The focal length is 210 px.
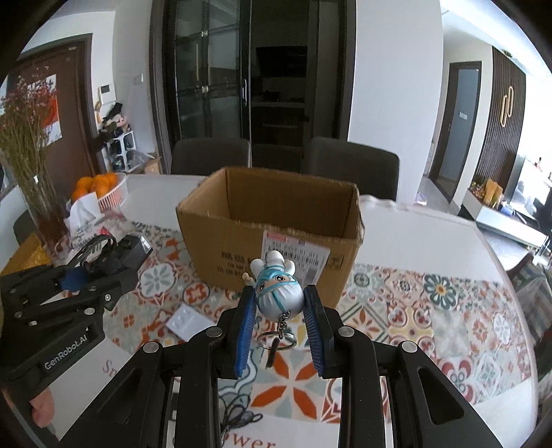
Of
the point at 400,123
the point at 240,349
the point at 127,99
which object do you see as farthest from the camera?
the point at 127,99

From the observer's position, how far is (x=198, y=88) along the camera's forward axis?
130.7cm

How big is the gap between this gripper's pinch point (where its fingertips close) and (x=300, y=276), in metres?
0.14

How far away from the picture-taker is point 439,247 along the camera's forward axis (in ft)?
1.43

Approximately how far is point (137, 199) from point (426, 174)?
3.92 meters

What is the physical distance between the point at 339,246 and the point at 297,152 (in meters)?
2.86

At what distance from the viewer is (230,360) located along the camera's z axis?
6.4 cm

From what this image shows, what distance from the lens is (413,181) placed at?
4.256ft

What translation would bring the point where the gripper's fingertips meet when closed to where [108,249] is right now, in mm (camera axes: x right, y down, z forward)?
(-139, -27, 3)

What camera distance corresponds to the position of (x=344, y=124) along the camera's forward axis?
3.909 feet

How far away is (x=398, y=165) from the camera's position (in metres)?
0.69

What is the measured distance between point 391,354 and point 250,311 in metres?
0.07

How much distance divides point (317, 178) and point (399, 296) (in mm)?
255

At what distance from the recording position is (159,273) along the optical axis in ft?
1.20

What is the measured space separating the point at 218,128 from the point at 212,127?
56mm

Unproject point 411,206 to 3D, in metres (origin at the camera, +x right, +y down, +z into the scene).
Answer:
(0.424, -0.100, 0.583)

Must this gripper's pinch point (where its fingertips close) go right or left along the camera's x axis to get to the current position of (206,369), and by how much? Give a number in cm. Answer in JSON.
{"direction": "left", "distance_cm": 2.4}

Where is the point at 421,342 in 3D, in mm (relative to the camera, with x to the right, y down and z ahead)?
(230, 170, 257)

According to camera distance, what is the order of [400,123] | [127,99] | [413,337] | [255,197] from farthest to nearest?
[127,99], [400,123], [255,197], [413,337]

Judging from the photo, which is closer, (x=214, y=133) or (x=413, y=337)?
(x=413, y=337)

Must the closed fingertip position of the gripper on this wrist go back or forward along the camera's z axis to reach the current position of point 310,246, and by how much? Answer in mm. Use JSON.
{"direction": "forward", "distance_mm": 97}

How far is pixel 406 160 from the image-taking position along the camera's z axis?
48.17 inches

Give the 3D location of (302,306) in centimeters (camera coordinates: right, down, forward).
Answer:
(1.2, 3.5, 10.5)

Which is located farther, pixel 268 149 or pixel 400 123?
pixel 268 149

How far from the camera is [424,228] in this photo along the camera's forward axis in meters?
0.50

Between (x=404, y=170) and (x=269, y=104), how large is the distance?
2.01m

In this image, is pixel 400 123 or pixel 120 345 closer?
pixel 120 345
